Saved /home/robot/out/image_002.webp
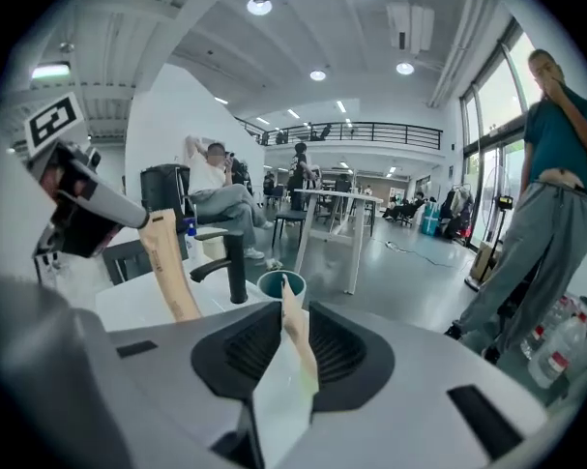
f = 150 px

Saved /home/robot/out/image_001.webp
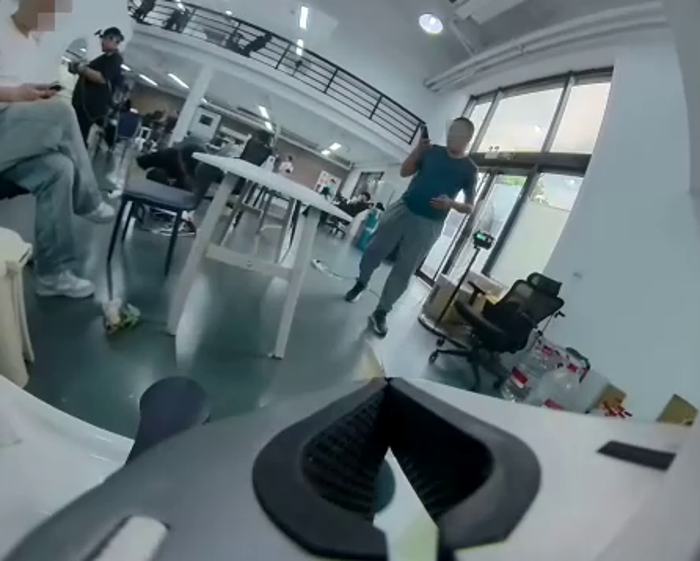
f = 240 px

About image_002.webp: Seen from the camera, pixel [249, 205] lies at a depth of 4.6 ft.
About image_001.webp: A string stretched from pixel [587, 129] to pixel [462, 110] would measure 9.7 ft.
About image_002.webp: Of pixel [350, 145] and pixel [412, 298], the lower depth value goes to pixel [412, 298].
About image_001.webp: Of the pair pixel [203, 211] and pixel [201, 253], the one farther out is pixel [203, 211].
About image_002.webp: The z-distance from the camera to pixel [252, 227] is 4.7 ft.
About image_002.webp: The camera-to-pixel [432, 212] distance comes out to 9.3 ft.
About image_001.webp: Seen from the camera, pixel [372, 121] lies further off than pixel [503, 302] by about 9.4 ft.
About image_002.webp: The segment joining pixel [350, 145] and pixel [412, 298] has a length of 17.6 ft.
